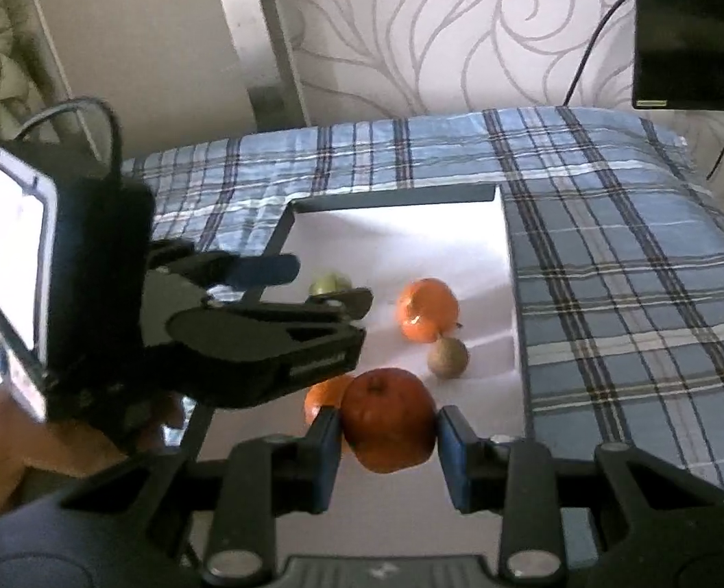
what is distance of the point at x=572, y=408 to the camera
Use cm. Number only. 26.0
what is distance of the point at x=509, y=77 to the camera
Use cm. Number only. 63.8
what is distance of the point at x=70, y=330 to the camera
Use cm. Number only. 12.6
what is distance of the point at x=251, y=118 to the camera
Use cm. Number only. 66.0
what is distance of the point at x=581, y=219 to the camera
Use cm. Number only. 39.0
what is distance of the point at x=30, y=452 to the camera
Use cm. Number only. 13.8
